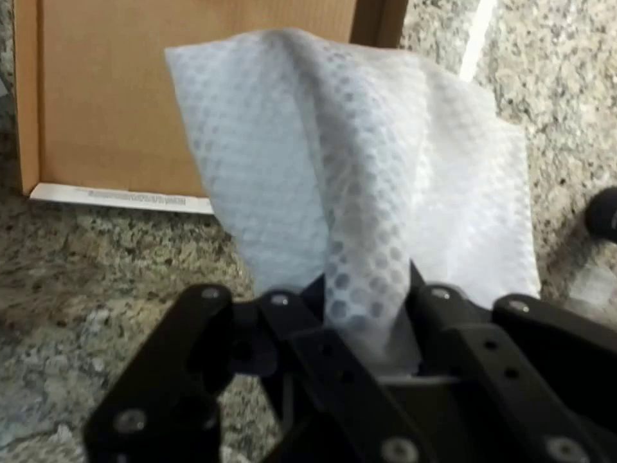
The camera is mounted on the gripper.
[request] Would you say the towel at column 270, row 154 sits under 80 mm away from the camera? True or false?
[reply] false
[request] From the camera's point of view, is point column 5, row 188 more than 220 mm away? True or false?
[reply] true
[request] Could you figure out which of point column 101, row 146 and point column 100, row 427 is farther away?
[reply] point column 101, row 146
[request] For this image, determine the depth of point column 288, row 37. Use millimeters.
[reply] approximately 160 mm
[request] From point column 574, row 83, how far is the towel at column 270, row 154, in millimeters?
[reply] approximately 544 mm
